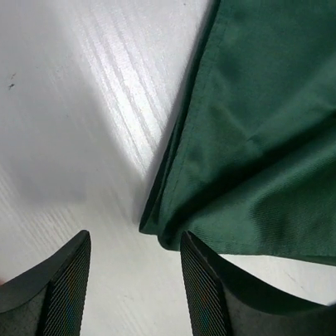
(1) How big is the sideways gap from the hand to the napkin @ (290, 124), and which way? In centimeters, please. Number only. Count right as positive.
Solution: 8.5
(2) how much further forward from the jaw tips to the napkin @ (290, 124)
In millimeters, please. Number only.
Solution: 63
